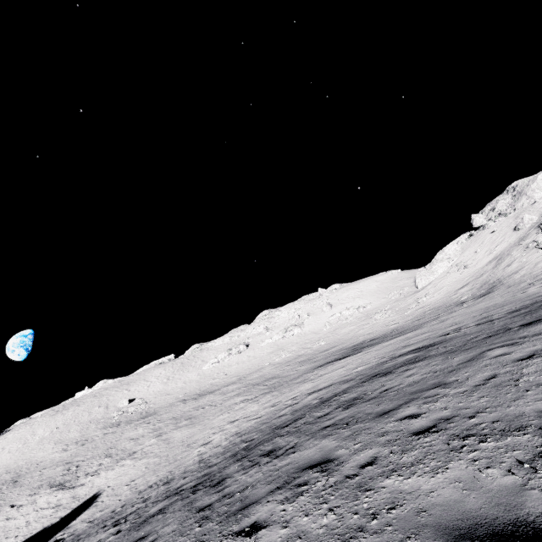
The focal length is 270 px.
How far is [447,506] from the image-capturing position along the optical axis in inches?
126

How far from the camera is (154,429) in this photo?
1463 inches

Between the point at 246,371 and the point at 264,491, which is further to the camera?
the point at 246,371

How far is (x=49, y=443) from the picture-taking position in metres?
49.6

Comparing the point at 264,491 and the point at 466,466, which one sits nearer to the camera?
the point at 466,466

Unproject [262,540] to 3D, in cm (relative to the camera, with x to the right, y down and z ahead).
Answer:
(-12, 415, 417)

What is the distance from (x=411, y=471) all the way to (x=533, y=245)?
1790 inches

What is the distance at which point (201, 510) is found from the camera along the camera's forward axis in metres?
6.98

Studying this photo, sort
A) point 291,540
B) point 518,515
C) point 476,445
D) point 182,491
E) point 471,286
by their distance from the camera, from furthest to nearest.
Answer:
point 471,286, point 182,491, point 476,445, point 291,540, point 518,515

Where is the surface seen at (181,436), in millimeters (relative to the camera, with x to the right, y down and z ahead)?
(-9834, 18223, 29828)

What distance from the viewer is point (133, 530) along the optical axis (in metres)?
9.07

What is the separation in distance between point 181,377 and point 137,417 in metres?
16.2

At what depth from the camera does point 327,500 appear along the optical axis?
443cm

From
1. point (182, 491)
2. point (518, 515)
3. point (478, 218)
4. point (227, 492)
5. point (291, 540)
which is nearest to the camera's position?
point (518, 515)

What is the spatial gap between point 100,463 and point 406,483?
40.7 m

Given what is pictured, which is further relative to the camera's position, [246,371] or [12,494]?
[246,371]

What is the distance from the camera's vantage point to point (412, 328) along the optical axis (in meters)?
32.7

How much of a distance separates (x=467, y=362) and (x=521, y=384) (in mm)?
3435

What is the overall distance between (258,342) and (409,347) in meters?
58.7

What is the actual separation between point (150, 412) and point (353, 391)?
5201cm

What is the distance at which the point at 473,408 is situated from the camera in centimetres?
547

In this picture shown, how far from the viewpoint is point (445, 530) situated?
9.41 ft

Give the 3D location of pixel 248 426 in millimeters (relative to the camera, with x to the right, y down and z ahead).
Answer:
(-1568, 10859, 18938)
